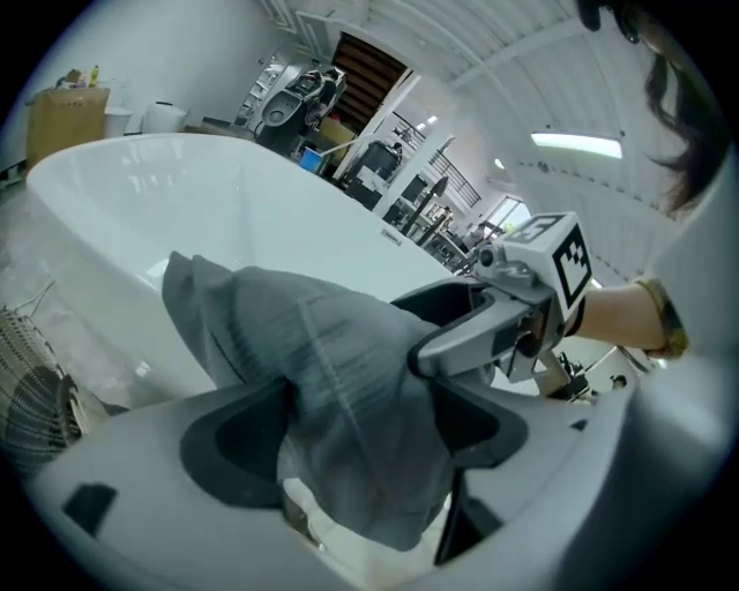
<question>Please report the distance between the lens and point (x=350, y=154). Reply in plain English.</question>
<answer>The distance from the camera to point (x=350, y=154) is 88.8 inches.</answer>
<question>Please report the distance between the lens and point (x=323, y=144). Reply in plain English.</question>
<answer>The distance from the camera to point (x=323, y=144) is 69.3 inches.</answer>
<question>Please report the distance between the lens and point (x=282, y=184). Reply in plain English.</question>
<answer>The distance from the camera to point (x=282, y=184) is 21.4 inches.</answer>
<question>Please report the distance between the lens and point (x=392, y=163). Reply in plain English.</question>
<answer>The distance from the camera to point (x=392, y=163) is 94.6 inches.</answer>
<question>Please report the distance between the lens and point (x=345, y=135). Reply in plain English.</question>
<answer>The distance from the camera to point (x=345, y=135) is 76.3 inches.</answer>
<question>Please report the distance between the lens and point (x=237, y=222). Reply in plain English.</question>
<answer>The distance from the camera to point (x=237, y=222) is 20.8 inches.</answer>
